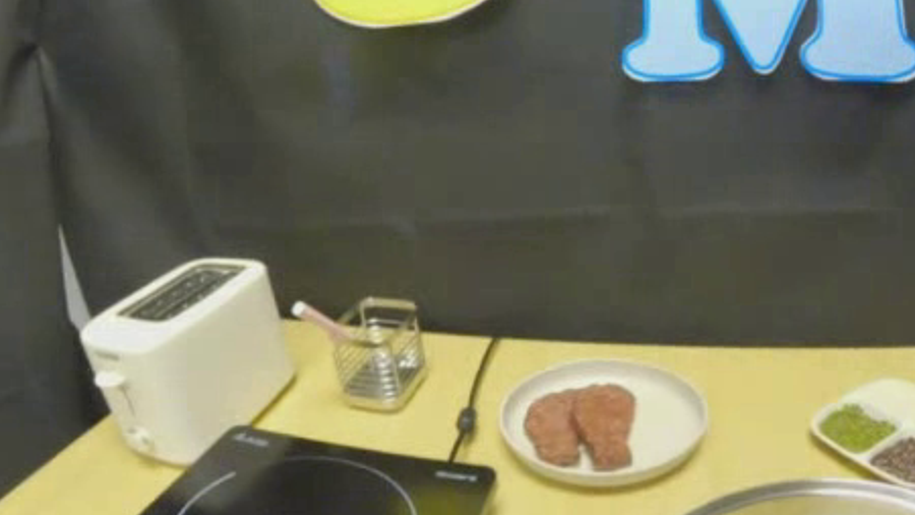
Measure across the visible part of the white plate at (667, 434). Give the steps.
Actual size ≈ 21.9 cm
Opposite edges: (499, 424), (706, 424)
Size in pixels = 706 - 499 = 207 px
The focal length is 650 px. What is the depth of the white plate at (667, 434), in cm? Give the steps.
Depth = focal length · actual size / size in pixels = 650 · 21.9 / 207 = 68.8 cm
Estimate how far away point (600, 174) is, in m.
0.832
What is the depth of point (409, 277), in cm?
92.9
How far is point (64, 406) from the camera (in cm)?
91.3
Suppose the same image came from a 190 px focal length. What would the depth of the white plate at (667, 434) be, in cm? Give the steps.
Depth = focal length · actual size / size in pixels = 190 · 21.9 / 207 = 20.1 cm
